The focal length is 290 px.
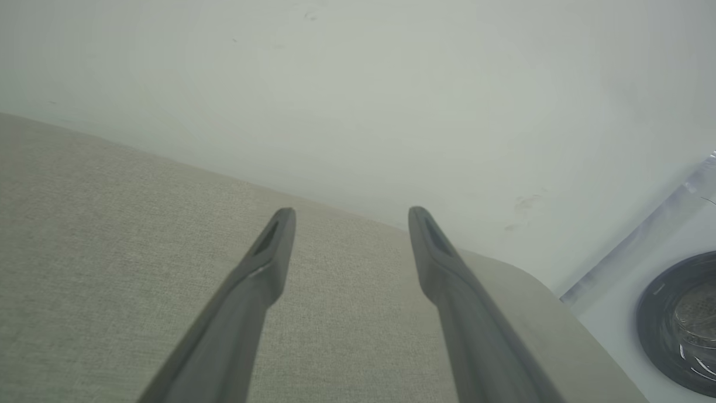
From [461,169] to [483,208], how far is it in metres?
0.159

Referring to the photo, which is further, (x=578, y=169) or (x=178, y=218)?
(x=578, y=169)

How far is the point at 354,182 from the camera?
2.270 ft

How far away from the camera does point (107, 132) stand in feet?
1.778

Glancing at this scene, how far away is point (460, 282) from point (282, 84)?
0.567 m

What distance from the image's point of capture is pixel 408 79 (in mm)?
589

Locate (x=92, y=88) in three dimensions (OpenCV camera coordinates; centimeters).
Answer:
(-48.5, -20.6, 50.1)

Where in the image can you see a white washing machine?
(680, 321)

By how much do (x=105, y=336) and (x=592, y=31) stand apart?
946 millimetres

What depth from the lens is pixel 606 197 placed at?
2.895ft

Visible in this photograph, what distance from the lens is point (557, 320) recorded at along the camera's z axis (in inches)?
20.66

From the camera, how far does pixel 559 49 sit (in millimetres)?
614

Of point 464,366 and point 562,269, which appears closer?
point 464,366

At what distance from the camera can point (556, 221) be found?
2.932ft

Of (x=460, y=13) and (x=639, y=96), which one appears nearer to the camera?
(x=460, y=13)

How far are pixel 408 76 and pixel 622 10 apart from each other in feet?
1.711

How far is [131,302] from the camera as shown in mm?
215

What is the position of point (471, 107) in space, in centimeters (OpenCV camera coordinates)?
(26.0, -21.6, 64.7)
